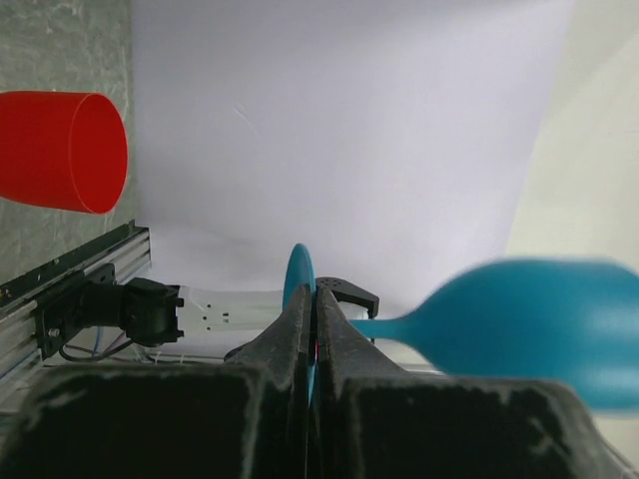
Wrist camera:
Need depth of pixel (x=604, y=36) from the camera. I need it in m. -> 0.819 meters
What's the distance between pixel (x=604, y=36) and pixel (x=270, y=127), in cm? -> 73.4 centimeters
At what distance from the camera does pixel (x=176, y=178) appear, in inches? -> 32.0 inches
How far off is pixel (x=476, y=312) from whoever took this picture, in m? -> 0.185 meters
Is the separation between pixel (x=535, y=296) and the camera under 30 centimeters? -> yes
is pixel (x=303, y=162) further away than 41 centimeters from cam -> yes
